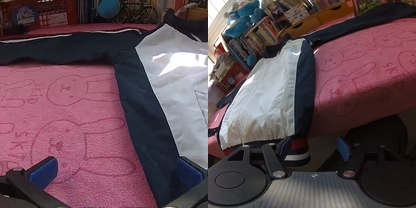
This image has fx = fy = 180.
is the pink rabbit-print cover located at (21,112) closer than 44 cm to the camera Yes.
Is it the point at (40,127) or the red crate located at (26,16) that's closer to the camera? The point at (40,127).
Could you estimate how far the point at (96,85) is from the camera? 26.2 cm.
